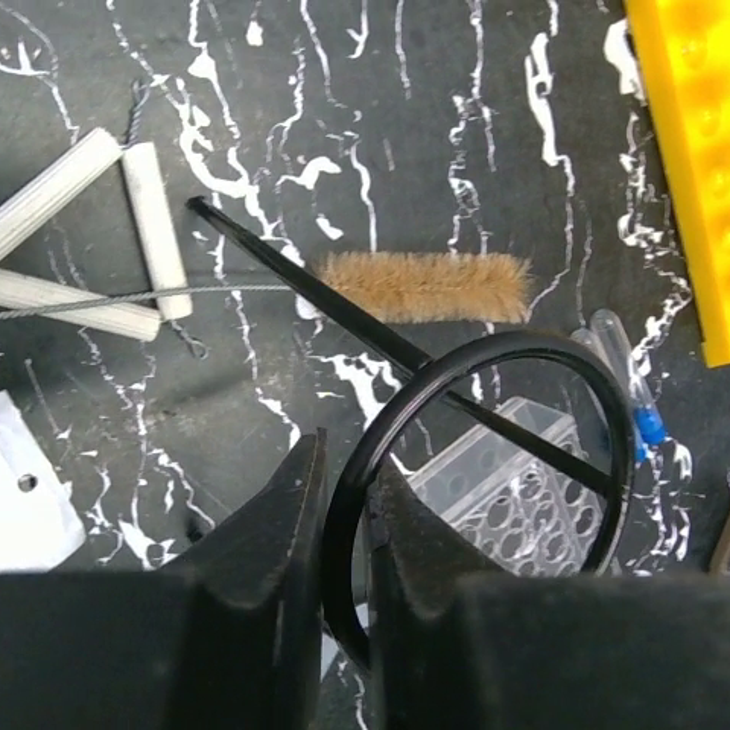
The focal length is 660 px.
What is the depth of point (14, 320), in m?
0.199
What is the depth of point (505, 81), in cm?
26.2
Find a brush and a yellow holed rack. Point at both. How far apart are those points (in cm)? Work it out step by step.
Brush: pixel (412, 288), depth ≈ 24.3 cm
Yellow holed rack: pixel (714, 72), depth ≈ 29.7 cm
Gap in the image plane ≈ 17.8 cm
Depth gap = 29.7 − 24.3 = 5.4 cm
Distance = √(gap in the image plane² + depth gap²) = √(17.8² + 5.4²) = 18.6 cm
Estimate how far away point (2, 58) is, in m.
0.183
